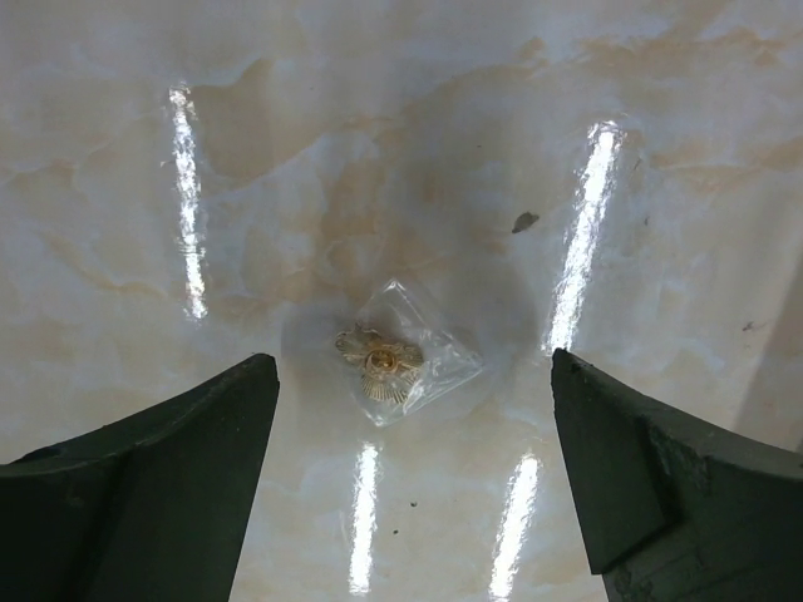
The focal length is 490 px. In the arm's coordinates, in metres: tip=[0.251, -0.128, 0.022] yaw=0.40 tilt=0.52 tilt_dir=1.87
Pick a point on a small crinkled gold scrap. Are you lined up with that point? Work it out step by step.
Small crinkled gold scrap: at (389, 363)
Where the gripper would land: (409, 348)
Error right in the picture ≈ -0.006 m
Error up in the picture ≈ -0.005 m
Picture right, in the arm's axes = (cos(yaw), sin(yaw)) = (cos(0.40), sin(0.40)) = (0.921, 0.389)
Picture up, in the arm's axes = (-sin(yaw), cos(yaw)) = (-0.389, 0.921)
Move = error right × picture right + error up × picture up = -0.006 × (0.921, 0.389) + (-0.005) × (-0.389, 0.921) = (-0.004, -0.007) m
New position = tip + move = (0.251, -0.128) + (-0.004, -0.007) = (0.247, -0.135) m
Length of the move = √((-0.004)² + (-0.007)²) = 0.008 m
Lined up (within 0.02 m)? 0.008 < 0.02, so yes
